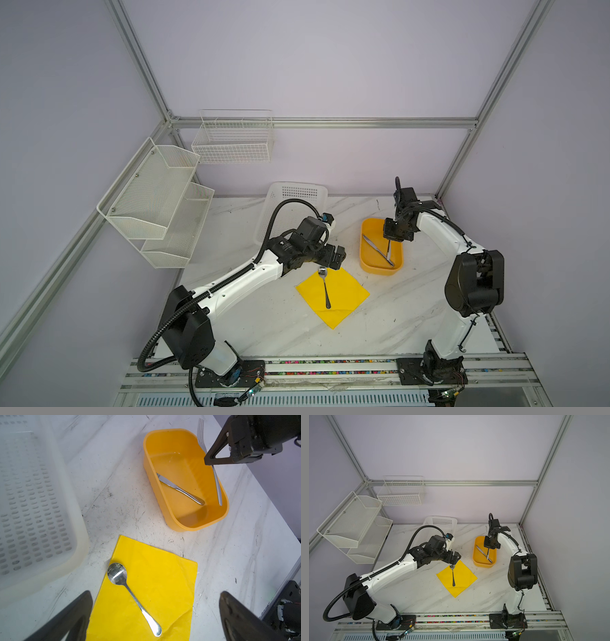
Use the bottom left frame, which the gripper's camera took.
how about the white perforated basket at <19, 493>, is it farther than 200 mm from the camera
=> Yes.
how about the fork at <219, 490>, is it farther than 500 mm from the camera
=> No.
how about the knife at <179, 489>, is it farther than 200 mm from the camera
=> Yes.
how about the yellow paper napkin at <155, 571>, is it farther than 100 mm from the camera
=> Yes.
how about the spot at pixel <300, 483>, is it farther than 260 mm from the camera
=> Yes.
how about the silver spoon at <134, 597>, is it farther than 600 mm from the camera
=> No.
